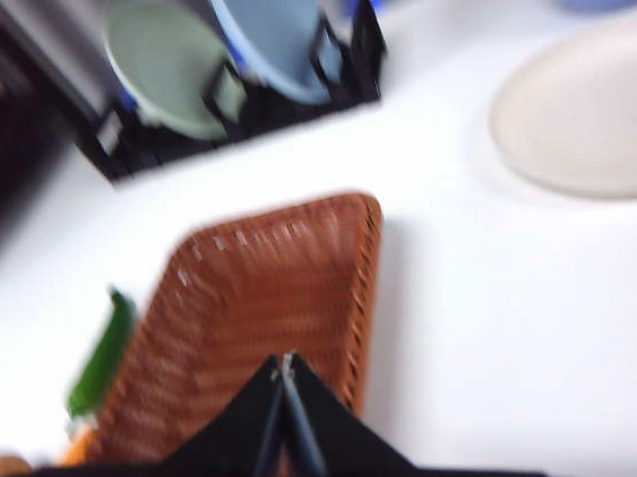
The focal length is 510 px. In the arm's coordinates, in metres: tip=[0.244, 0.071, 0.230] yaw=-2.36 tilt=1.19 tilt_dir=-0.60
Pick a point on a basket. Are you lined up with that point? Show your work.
Basket: at (254, 306)
Going straight down, the gripper lands: below the picture
Error right in the picture ≈ -0.120 m
Error up in the picture ≈ 0.220 m
Picture right, in the arm's axes = (cos(yaw), sin(yaw)) = (cos(-2.36), sin(-2.36)) = (-0.710, -0.704)
Picture up, in the arm's axes = (-sin(yaw), cos(yaw)) = (0.704, -0.710)
Move = error right × picture right + error up × picture up = -0.120 × (-0.710, -0.704) + 0.220 × (0.704, -0.710) = (0.240, -0.072) m
New position = tip + move = (0.244, 0.071) + (0.240, -0.072) = (0.484, -0.001) m
Distance to move = √(0.240² + (-0.072)²) = 0.251 m
Lined up (within 0.02 m)? 0.251 ≥ 0.02, so no
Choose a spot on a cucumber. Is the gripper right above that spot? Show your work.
Cucumber: at (102, 356)
Going straight down, the gripper lands: below the picture
Error right in the picture ≈ -0.268 m
Error up in the picture ≈ 0.198 m
Picture right, in the arm's axes = (cos(yaw), sin(yaw)) = (cos(-2.36), sin(-2.36)) = (-0.710, -0.704)
Picture up, in the arm's axes = (-sin(yaw), cos(yaw)) = (0.704, -0.710)
Move = error right × picture right + error up × picture up = -0.268 × (-0.710, -0.704) + 0.198 × (0.704, -0.710) = (0.330, 0.048) m
New position = tip + move = (0.244, 0.071) + (0.330, 0.048) = (0.574, 0.119) m
Distance to move = √(0.330² + 0.048²) = 0.333 m
Lined up (within 0.02 m)? 0.333 ≥ 0.02, so no
